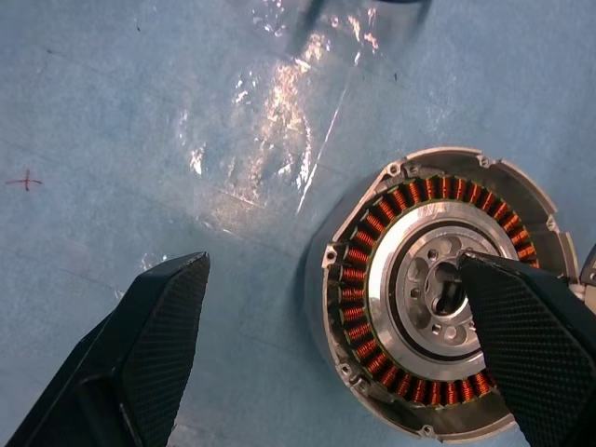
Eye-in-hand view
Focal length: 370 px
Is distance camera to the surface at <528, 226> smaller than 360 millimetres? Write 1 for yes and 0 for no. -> 1
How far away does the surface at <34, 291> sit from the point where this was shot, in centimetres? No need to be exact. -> ~12 centimetres.
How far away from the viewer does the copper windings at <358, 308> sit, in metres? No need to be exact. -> ~0.13 metres.
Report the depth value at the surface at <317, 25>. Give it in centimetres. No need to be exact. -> ~15 centimetres.
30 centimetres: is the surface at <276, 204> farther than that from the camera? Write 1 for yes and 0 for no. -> 0
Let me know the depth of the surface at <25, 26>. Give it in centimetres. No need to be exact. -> ~12 centimetres.
